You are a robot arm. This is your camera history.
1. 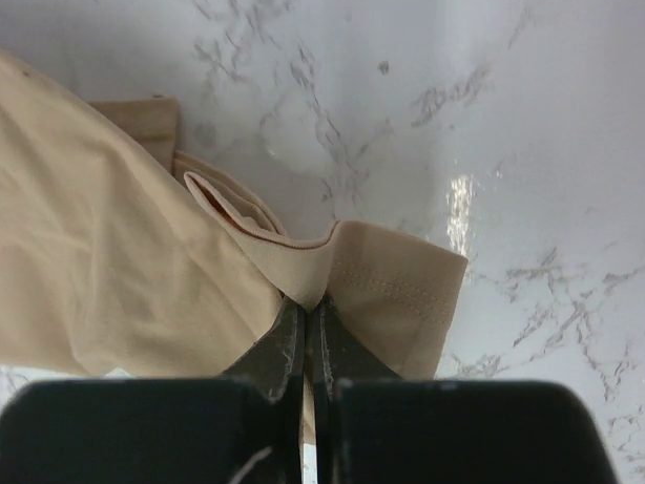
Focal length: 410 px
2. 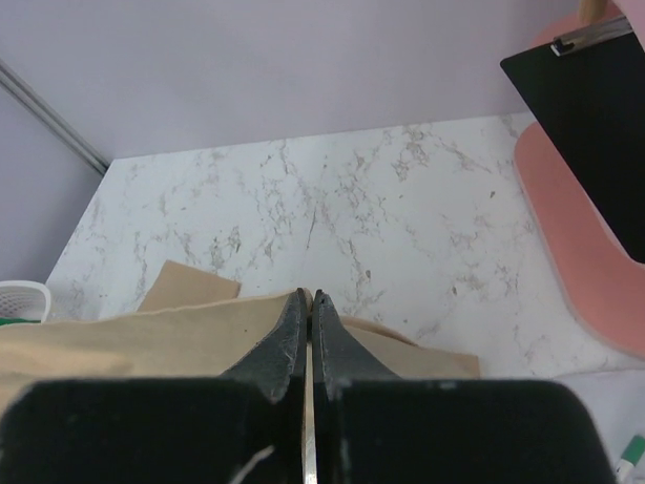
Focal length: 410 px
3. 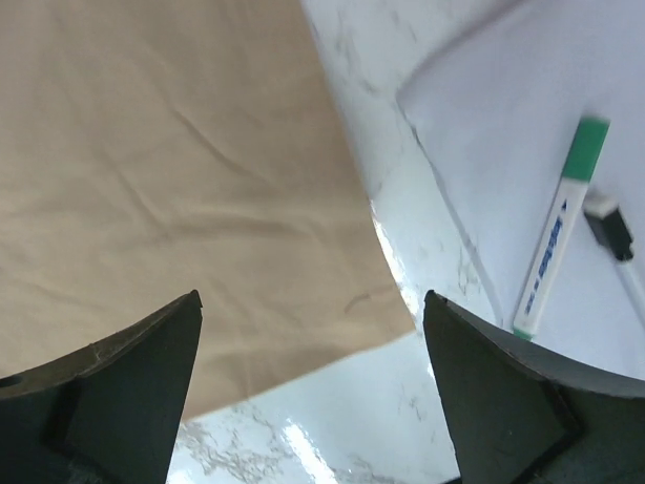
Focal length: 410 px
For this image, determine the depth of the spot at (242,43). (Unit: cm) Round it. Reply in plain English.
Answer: The depth is 19 cm.
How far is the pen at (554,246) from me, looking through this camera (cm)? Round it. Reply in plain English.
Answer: Approximately 22 cm.
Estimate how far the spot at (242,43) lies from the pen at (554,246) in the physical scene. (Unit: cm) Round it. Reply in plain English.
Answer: Roughly 19 cm in a straight line.
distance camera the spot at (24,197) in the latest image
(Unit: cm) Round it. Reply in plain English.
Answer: I'd say 20 cm.
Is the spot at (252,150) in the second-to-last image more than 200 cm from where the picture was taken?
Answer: No
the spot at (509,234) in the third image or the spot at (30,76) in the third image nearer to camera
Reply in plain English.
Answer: Going with the spot at (30,76) in the third image.
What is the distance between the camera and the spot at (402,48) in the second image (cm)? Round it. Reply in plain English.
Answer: Looks like 65 cm.
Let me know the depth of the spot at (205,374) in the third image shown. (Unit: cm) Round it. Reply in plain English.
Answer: I'd say 24 cm.
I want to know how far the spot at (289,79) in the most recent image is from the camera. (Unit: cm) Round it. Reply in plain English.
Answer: Roughly 19 cm.
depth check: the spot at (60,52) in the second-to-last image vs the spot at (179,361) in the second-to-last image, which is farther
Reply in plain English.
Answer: I think the spot at (60,52) in the second-to-last image.
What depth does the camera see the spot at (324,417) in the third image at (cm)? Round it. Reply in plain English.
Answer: Roughly 25 cm.
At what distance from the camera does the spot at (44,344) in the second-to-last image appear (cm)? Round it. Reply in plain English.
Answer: That's 25 cm.
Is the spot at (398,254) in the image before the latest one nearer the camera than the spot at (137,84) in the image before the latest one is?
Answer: Yes
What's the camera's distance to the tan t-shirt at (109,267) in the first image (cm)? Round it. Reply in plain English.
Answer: Maybe 21 cm.
